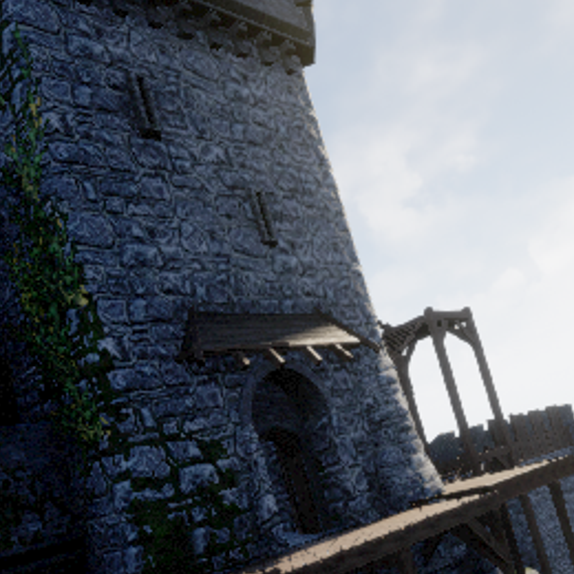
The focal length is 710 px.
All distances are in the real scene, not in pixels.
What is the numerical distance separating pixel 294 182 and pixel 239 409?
24.9 ft

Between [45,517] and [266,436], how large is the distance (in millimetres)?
5842

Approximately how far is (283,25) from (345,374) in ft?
34.5

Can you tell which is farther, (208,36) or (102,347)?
(208,36)

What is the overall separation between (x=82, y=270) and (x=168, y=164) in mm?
4077

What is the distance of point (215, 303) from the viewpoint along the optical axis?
16583 millimetres

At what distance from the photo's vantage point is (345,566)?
12.1 meters

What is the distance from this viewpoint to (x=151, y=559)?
501 inches

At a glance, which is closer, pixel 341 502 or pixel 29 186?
pixel 29 186

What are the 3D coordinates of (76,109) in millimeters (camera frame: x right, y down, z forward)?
(-4576, -3672, 15967)

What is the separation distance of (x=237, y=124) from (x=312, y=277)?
14.6 feet

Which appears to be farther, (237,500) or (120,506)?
(237,500)

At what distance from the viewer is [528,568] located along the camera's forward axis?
25.4m

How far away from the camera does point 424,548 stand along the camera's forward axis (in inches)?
685

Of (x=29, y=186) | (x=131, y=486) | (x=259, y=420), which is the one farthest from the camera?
(x=259, y=420)

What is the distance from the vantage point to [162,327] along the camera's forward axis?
15157 millimetres

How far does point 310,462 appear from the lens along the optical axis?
17.8 m

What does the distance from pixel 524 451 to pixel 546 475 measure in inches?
550

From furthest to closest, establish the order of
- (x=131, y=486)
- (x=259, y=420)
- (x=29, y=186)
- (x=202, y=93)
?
(x=202, y=93) → (x=259, y=420) → (x=29, y=186) → (x=131, y=486)

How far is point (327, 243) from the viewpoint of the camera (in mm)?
20733

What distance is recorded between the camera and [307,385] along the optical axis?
17.9 meters

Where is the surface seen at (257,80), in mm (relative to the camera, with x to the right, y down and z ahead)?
(-914, -5560, 21296)

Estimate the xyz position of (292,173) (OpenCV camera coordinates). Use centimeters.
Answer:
(9, -300, 2081)
